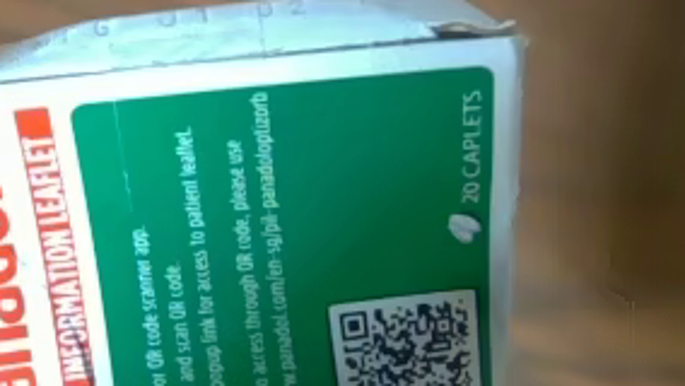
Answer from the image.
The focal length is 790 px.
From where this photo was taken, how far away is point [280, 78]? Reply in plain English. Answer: The z-distance from the camera to point [280, 78] is 6.3 centimetres.
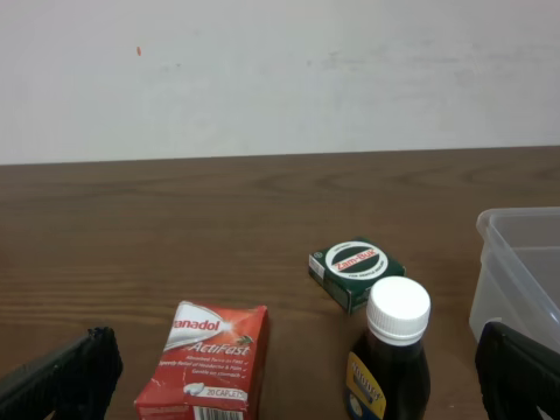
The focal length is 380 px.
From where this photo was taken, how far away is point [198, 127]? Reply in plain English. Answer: The z-distance from the camera to point [198, 127] is 61.5 centimetres.
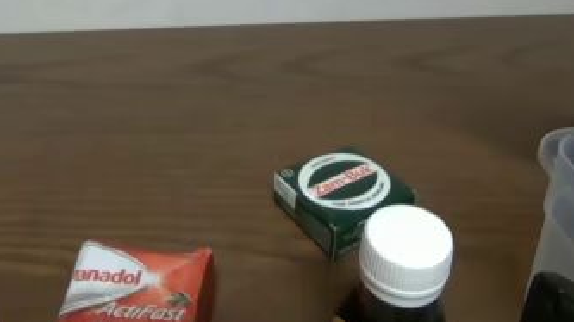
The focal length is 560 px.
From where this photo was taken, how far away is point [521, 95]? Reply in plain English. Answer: The z-distance from the camera to point [521, 95] is 49.0 centimetres.
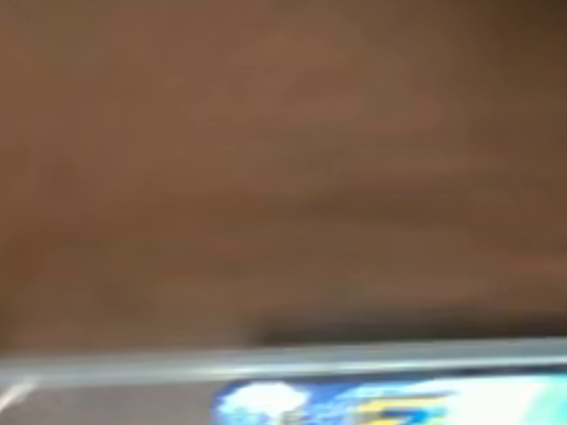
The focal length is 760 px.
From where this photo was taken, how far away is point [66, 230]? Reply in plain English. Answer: The z-distance from the camera to point [66, 230] is 33.6 centimetres.
